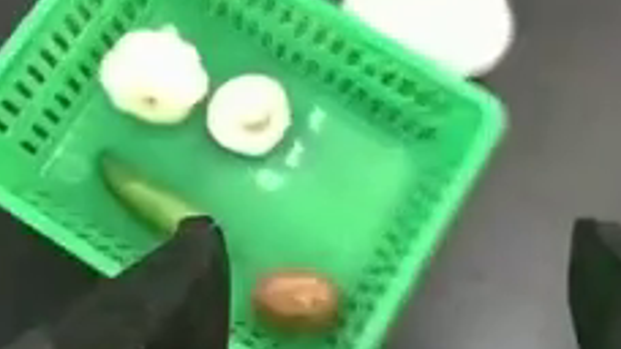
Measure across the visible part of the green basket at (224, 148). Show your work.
Physical size ≈ 15.3 cm
Edges: (19, 23), (423, 266)
Size in the image = √((423 - 19)² + (266 - 23)²) = 471 px
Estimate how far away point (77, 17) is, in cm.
31.0
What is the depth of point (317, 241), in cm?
32.9
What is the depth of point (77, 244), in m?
0.271
